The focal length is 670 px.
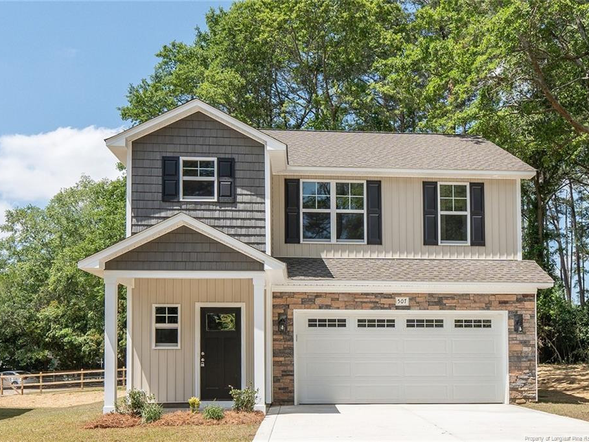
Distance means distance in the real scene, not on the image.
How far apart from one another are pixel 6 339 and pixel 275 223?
79.7 feet

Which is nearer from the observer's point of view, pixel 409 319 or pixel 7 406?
pixel 409 319

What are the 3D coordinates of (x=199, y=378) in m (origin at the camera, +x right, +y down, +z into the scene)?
(-2.08, 3.44, 14.77)

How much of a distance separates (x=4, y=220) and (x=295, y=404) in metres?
36.2

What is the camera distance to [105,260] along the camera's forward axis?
1263 centimetres

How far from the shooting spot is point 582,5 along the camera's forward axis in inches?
661

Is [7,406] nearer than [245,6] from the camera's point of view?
Yes

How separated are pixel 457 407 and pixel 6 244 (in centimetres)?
3904

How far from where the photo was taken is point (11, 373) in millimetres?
32303

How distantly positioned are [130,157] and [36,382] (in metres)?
22.8

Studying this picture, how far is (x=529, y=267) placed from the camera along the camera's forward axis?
618 inches

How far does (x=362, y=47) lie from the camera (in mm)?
28980

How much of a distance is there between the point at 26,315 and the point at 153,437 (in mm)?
26708

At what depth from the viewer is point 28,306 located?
36314mm

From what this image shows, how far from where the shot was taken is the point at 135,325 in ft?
48.6

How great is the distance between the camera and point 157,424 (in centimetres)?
1162

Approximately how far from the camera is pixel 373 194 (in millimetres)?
15961

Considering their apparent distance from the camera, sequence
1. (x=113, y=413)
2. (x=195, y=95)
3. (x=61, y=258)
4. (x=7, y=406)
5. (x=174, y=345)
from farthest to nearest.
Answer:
1. (x=61, y=258)
2. (x=195, y=95)
3. (x=7, y=406)
4. (x=174, y=345)
5. (x=113, y=413)

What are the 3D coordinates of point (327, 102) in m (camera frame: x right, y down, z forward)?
(1.43, -5.14, 29.08)

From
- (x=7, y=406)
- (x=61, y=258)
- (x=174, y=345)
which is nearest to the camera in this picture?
(x=174, y=345)

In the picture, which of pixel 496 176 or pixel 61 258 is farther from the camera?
pixel 61 258

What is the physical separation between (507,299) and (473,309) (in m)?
0.78

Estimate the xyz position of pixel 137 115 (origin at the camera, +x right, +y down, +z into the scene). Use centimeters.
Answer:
(-666, -446, 2859)
